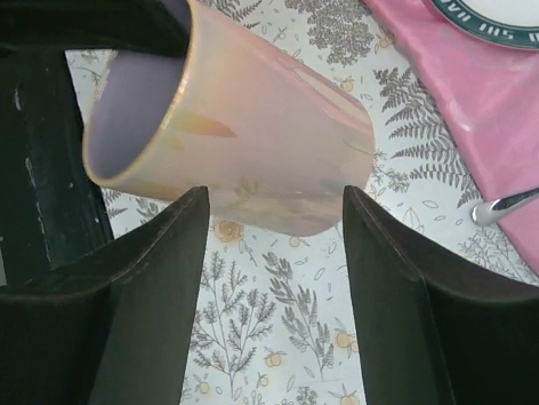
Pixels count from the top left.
Would the spoon at (511, 203) need a longer hook than the mug at (231, 118) to pull it in to the camera?

yes

After rotating the image 180 degrees, is the mug at (231, 118) on the right or left of the spoon at (511, 203)?

right

Would choosing the mug at (231, 118) be an error if the request was for whichever of the mug at (231, 118) and the spoon at (511, 203) is further left in the image?

no

If the spoon at (511, 203) were put where the mug at (231, 118) is and the mug at (231, 118) where the spoon at (511, 203) is, would the mug at (231, 118) be moving away from the camera?

yes

